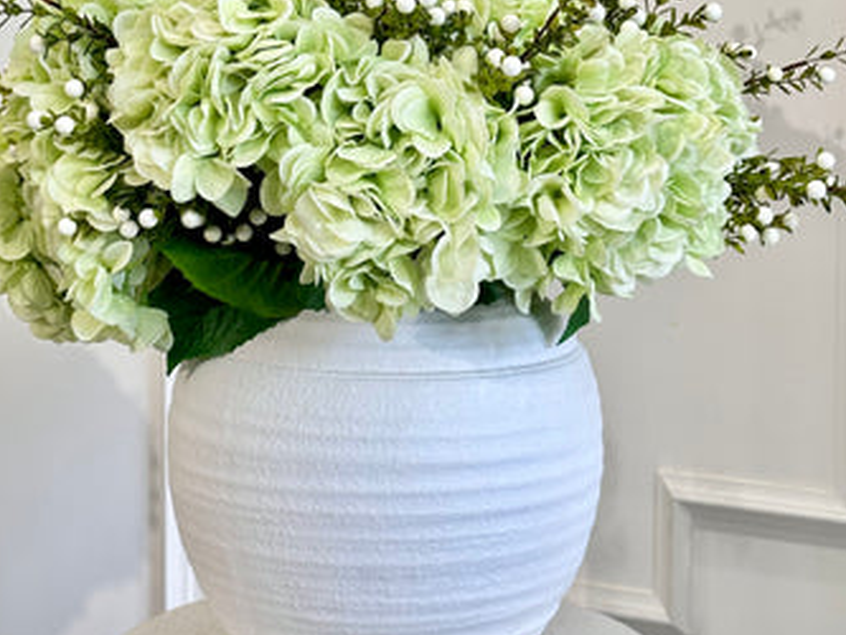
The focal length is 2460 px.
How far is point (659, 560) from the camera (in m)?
1.960
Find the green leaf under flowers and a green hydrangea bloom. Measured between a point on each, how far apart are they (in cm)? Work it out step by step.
Green leaf under flowers: pixel (242, 280), depth ≈ 143.9 cm
Green hydrangea bloom: pixel (67, 181), depth ≈ 142.7 cm
Difference across the image ≈ 11.7 cm
Depth difference = 143.9 − 142.7 = 1.2 cm
Distance = √(difference across the image² + depth difference²) = √(11.7² + 1.2²) = 11.8 cm
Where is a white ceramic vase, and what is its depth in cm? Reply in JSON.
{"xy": [387, 494], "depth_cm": 141.4}
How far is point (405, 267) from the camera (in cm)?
137.8
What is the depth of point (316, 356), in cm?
144.3
